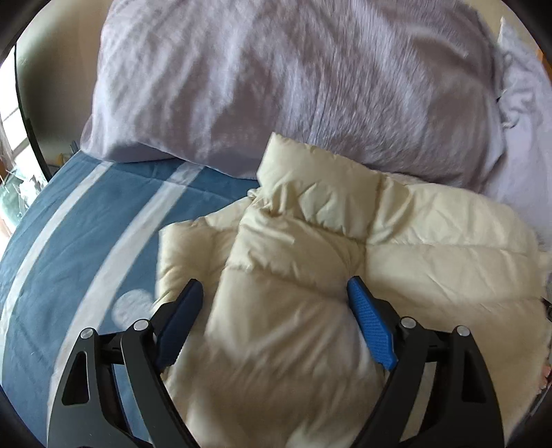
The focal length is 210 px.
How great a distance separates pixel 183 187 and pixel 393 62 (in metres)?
0.20

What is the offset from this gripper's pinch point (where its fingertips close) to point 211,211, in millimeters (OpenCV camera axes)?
(-52, -45, 38)

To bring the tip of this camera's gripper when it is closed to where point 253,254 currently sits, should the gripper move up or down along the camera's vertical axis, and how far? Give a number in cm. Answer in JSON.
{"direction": "up", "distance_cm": 1.9}

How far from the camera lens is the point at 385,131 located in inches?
5.18

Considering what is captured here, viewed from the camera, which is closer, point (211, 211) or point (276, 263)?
point (276, 263)

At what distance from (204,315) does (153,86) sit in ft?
0.55

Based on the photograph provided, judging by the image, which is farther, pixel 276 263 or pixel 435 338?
pixel 276 263

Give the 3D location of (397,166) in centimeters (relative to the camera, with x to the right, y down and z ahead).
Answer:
(10.3, -4.9, 15.4)

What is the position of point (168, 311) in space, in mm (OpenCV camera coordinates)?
(-45, 36, 76)

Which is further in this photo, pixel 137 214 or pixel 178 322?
pixel 137 214

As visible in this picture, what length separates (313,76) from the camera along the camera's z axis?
4.58 inches

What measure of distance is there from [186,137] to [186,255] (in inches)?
3.56

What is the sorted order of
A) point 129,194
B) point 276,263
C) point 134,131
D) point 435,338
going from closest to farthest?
point 435,338 → point 276,263 → point 134,131 → point 129,194

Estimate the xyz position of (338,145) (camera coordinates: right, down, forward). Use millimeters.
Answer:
(48, -60, 150)

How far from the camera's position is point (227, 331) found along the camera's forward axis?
0.274 feet

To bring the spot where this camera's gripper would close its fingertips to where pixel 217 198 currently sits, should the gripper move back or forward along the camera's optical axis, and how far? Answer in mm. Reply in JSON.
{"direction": "forward", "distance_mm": 47}

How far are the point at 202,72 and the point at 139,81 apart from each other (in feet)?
0.20

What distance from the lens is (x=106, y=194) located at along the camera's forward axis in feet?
0.54

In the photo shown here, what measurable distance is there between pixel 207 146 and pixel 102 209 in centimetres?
12.1

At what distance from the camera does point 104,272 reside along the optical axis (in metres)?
0.12

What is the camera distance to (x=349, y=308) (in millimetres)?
102

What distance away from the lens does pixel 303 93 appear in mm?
125

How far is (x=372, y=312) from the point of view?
0.259 ft

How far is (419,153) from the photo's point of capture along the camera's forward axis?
0.14 m

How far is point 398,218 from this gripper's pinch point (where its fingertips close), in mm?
96

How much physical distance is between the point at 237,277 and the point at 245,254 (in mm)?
14

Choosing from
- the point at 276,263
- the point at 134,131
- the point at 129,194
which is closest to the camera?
the point at 276,263
